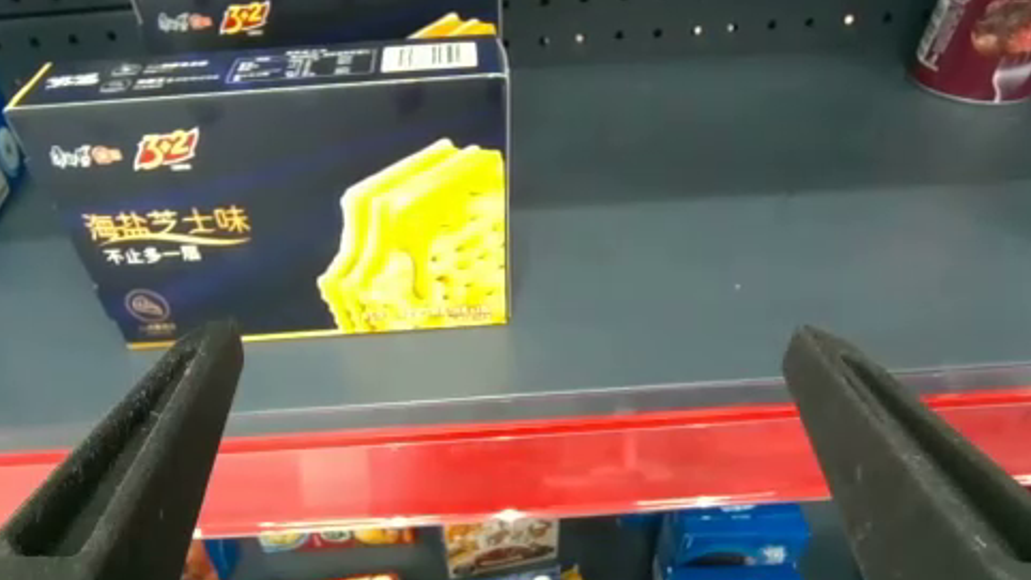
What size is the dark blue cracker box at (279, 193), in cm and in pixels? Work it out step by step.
Actual size: about 15.7 cm
Opposite edges: (55, 207), (504, 180)
Size in the image = sqrt((504 - 55)^2 + (207 - 180)^2) = 450 px
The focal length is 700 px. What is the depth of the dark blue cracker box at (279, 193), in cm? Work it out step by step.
Distance = focal length * actual size / size in the image = 700 * 15.7 / 450 = 24.4 cm
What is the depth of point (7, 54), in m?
0.440
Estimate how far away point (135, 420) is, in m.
0.097
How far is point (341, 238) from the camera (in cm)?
25.8
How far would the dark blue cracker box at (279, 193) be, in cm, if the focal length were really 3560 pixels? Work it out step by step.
Distance = focal length * actual size / size in the image = 3560 * 15.7 / 450 = 124.2 cm
